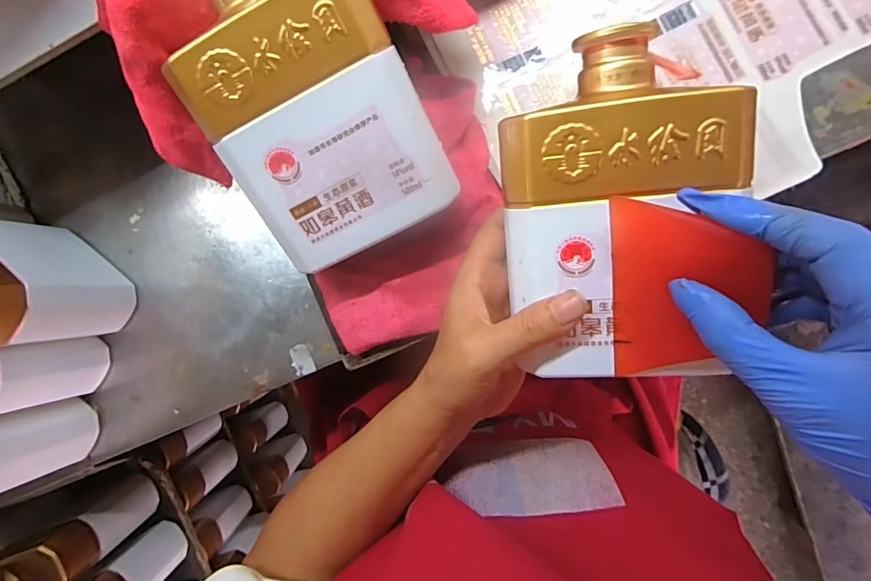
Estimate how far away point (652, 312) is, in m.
0.196
